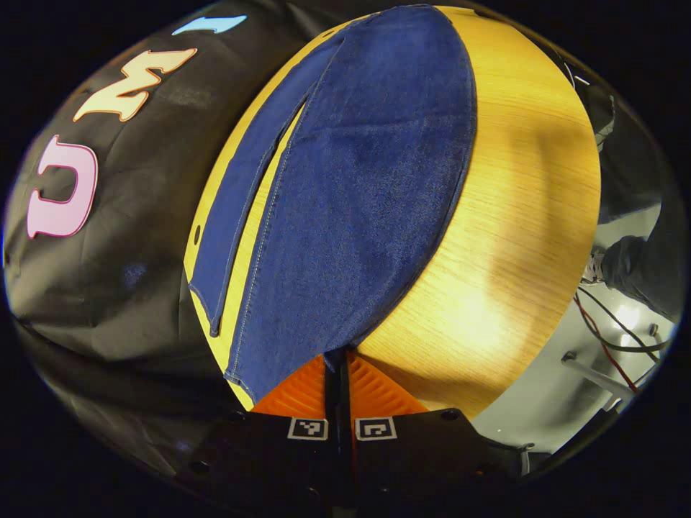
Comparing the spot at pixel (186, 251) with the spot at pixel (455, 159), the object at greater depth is the spot at pixel (186, 251).
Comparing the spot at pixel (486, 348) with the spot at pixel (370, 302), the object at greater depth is the spot at pixel (370, 302).
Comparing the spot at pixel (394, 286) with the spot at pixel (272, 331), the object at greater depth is the spot at pixel (272, 331).
